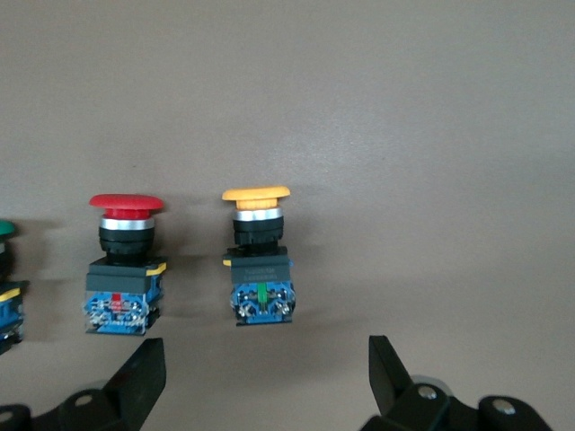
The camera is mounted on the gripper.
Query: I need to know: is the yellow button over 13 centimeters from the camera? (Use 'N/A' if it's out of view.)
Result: yes
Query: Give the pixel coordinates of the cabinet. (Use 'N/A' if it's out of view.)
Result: N/A
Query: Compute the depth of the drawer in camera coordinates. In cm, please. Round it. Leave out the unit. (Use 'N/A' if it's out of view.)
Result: N/A
